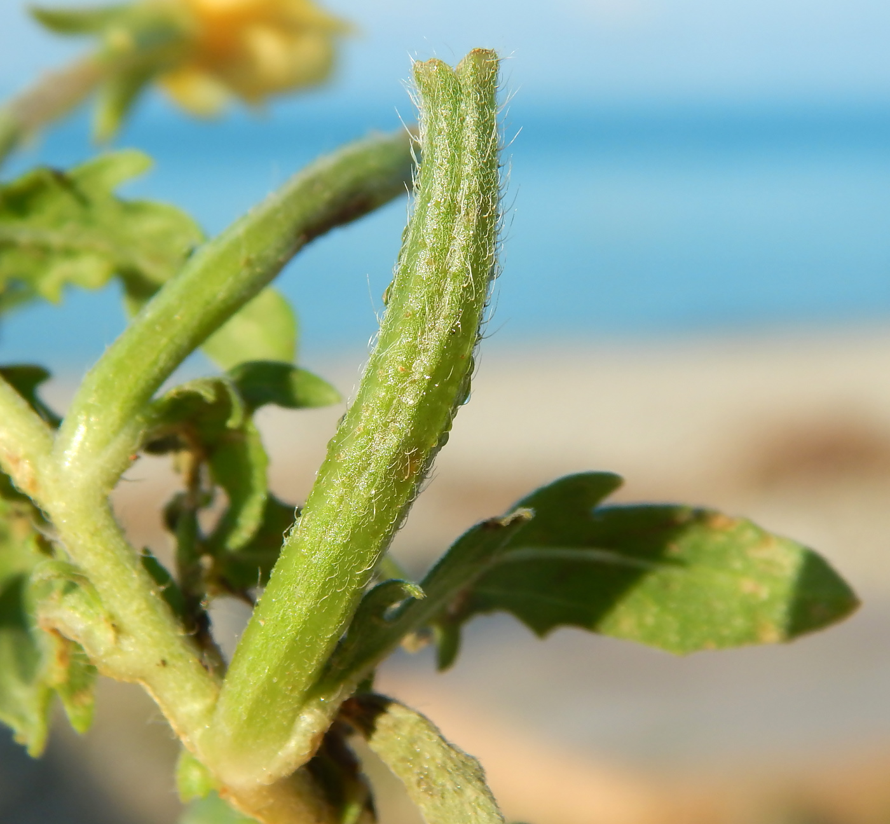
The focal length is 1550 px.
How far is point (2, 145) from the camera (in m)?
0.09
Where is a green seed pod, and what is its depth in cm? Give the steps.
Pixel: (378, 429)
Endpoints: (255, 776), (496, 55)
Size in the image = sqrt((496 - 255)^2 + (776 - 55)^2) = 760 px
True size: about 2.5 cm
Distance = focal length * true size / size in the image = 1550 * 2.5 / 760 = 5.1 cm
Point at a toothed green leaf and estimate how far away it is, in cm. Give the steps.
Pixel: (654, 574)
Endpoints: (465, 588), (854, 596)
Size in the image = sqrt((854 - 465)^2 + (596 - 588)^2) = 389 px
True size: about 1.6 cm
Distance = focal length * true size / size in the image = 1550 * 1.6 / 389 = 6.4 cm
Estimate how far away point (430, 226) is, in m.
0.05
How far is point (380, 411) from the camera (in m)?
0.05
